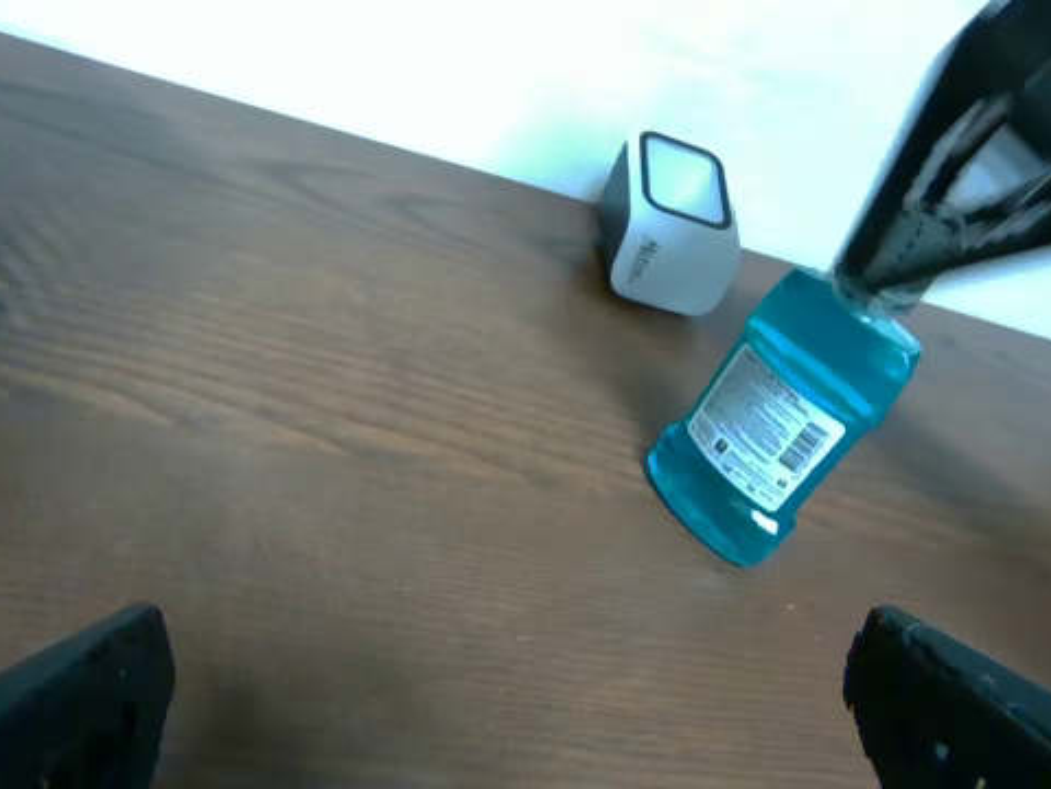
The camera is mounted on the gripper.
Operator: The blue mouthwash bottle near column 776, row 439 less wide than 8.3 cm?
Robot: Yes.
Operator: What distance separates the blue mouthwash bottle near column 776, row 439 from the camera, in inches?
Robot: ~12.3 in.
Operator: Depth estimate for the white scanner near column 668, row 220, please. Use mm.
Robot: ~481 mm.
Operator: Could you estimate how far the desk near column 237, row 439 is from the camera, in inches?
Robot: ~12.1 in.
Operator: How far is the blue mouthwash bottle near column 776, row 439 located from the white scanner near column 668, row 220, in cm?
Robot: ~21.8 cm.
